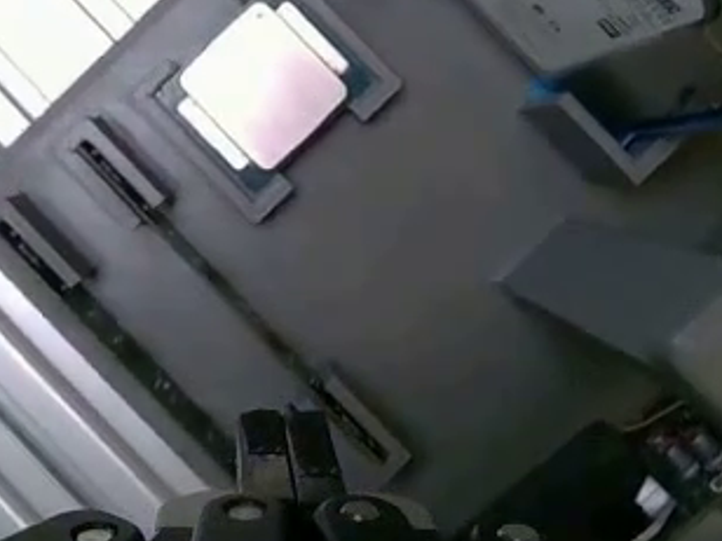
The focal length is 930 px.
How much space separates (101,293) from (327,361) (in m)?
0.078

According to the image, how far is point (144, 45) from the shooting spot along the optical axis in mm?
292

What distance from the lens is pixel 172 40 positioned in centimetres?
29.2

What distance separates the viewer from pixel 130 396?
0.307 m

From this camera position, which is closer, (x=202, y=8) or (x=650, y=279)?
(x=650, y=279)

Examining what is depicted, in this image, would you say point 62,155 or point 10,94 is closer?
point 62,155

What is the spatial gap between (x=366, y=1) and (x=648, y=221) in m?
0.117

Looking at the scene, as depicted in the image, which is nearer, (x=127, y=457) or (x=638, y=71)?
(x=638, y=71)

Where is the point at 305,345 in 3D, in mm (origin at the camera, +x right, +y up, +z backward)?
(-19, -24, -310)

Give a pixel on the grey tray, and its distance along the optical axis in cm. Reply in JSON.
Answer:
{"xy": [455, 228], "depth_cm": 31.1}

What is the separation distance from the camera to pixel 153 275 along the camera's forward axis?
0.301 meters

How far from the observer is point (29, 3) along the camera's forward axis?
292 millimetres

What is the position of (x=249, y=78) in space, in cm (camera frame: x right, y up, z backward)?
(-3.5, 6.0, -28.4)

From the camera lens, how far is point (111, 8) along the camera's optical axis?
0.975 feet

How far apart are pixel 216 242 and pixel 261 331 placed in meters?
0.033

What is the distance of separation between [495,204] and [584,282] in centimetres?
6.6

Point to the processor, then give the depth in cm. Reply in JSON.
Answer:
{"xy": [273, 90], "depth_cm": 28.5}

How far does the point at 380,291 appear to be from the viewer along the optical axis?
31.1 centimetres

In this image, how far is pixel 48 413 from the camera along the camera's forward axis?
1.013 ft
